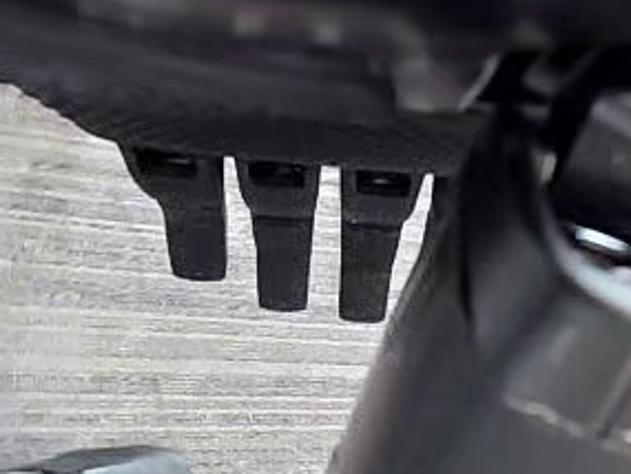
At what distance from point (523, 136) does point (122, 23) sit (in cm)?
3.4

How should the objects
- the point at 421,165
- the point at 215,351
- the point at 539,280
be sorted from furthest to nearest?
the point at 215,351 → the point at 421,165 → the point at 539,280

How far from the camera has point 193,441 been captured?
0.60m

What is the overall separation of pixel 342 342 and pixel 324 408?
6.7cm

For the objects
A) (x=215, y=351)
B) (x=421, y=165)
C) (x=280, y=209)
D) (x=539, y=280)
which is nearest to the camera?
(x=539, y=280)

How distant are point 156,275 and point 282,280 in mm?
481

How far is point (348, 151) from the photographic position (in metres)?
0.09

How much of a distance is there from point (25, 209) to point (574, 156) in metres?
0.62

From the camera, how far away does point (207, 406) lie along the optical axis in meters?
0.61

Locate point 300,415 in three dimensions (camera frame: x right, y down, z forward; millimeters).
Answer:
(-15, 169, 626)

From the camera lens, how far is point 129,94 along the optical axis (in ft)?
0.22

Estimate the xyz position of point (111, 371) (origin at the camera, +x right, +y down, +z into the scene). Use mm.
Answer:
(-176, 118, 599)

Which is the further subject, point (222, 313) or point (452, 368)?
point (222, 313)

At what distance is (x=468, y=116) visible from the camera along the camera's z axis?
71 mm

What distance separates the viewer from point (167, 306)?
624 millimetres

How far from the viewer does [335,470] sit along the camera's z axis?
3.21 inches

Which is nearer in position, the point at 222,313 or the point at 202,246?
the point at 202,246

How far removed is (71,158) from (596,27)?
2.090 feet

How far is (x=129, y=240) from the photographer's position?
63.3 centimetres

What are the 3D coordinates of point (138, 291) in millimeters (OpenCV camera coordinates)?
(-156, 51, 623)

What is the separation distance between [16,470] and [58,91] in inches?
22.60

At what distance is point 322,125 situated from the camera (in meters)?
0.08

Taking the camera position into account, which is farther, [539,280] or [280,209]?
[280,209]
